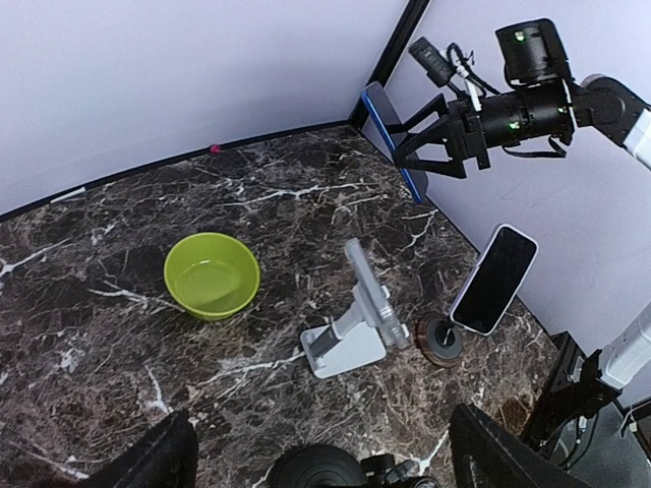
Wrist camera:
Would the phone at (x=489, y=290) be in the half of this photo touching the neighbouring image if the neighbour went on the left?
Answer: No.
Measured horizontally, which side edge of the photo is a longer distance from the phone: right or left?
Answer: Left.
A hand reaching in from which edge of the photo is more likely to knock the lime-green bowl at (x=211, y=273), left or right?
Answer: Left.
